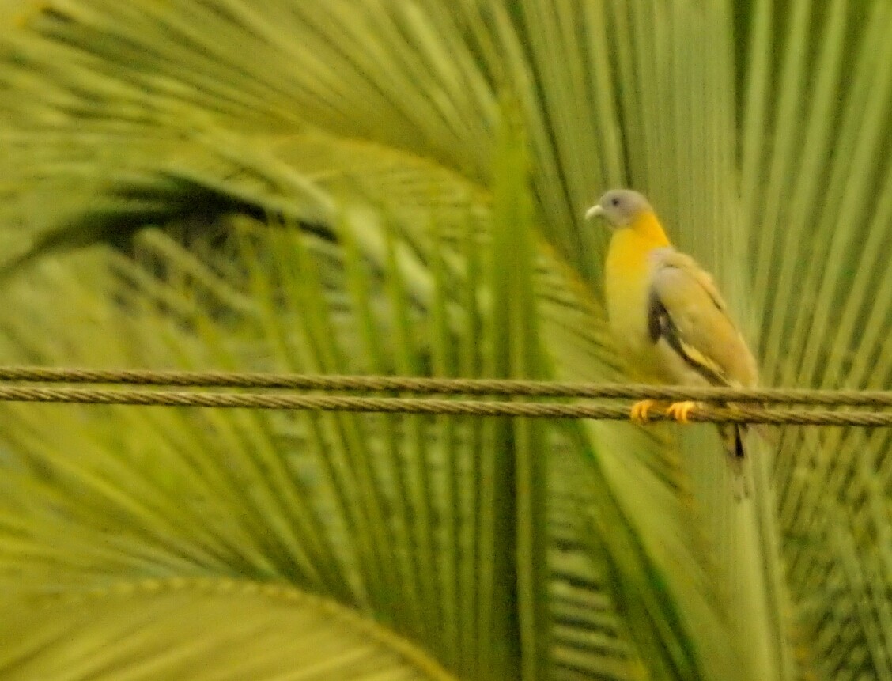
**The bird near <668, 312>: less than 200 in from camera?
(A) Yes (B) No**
(A)

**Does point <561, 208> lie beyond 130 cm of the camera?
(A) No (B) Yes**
(B)

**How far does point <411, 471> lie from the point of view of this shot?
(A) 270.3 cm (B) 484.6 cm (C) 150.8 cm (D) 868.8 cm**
(C)

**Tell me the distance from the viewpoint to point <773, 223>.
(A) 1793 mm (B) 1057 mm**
(A)

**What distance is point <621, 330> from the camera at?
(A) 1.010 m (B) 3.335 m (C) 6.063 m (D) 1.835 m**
(D)

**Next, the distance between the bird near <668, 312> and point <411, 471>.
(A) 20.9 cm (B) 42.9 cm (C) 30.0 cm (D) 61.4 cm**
(B)

